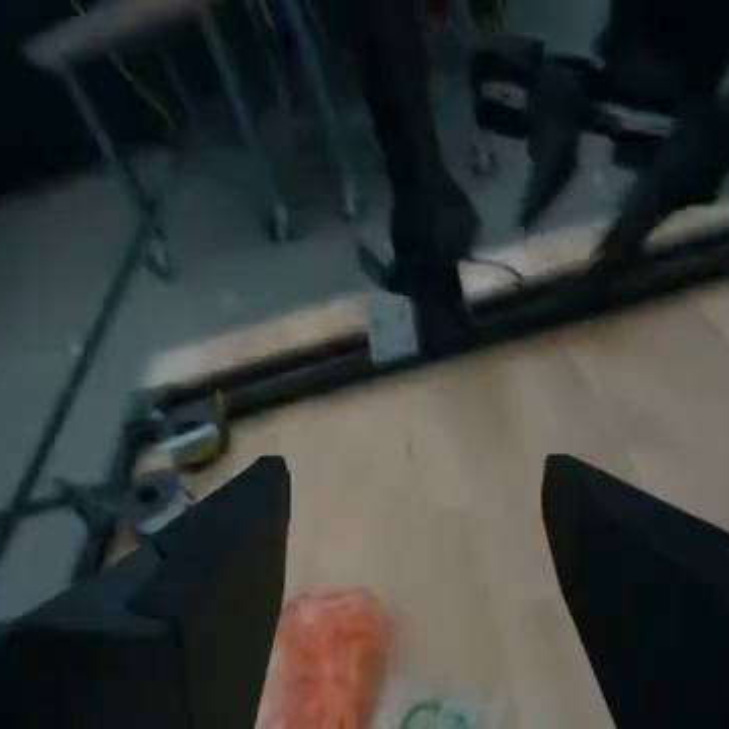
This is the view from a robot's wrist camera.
To center on the orange bag at pixel x=320, y=649, the arm must translate left.
Pointing the TCP at the orange bag at pixel x=320, y=649 means moving it in the image down.
The axial distance from the jaws to the orange bag at pixel x=320, y=649 is 10.0 inches.
